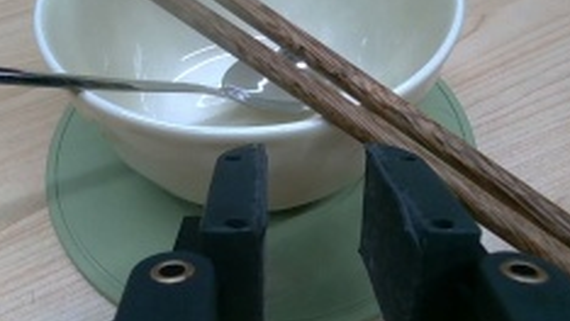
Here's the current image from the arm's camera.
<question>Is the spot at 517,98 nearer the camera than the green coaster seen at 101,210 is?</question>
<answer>no</answer>
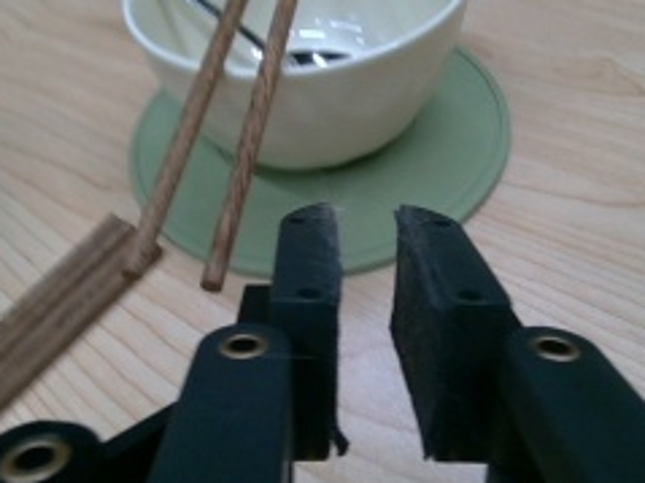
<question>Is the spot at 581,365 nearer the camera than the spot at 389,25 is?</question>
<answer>yes</answer>
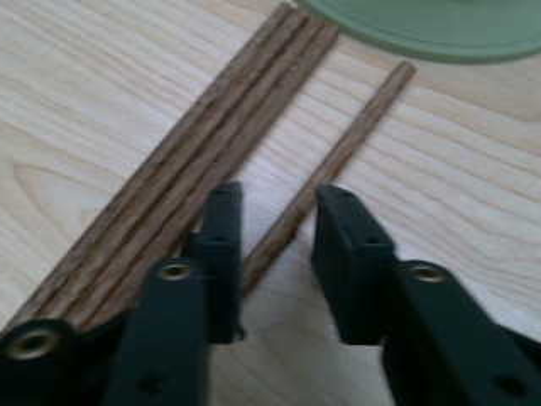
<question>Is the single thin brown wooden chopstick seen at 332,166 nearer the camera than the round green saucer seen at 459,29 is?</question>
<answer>yes</answer>
